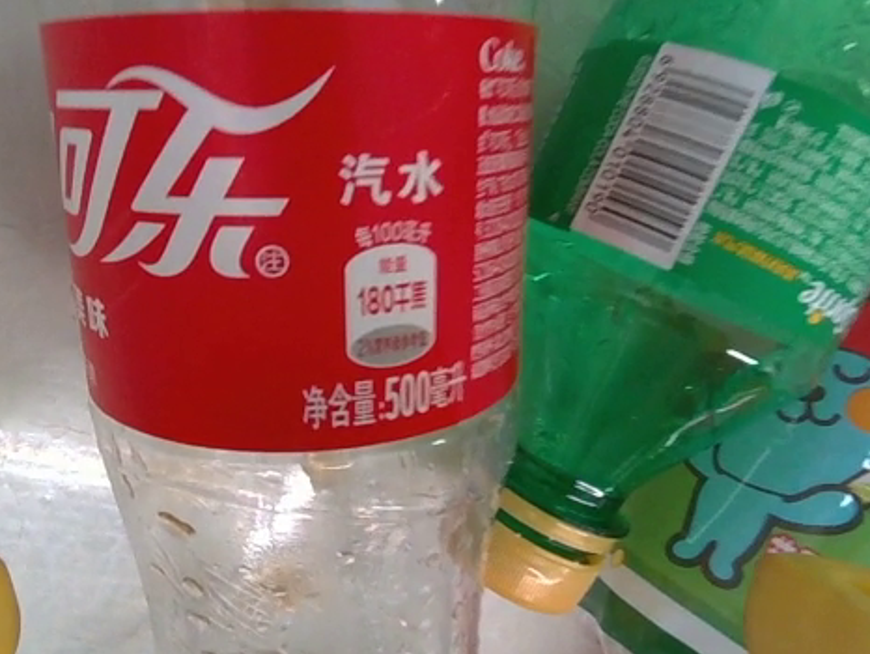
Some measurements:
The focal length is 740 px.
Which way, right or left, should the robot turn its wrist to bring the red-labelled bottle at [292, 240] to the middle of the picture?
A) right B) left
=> B
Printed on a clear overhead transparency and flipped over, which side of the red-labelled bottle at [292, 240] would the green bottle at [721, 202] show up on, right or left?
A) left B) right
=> A
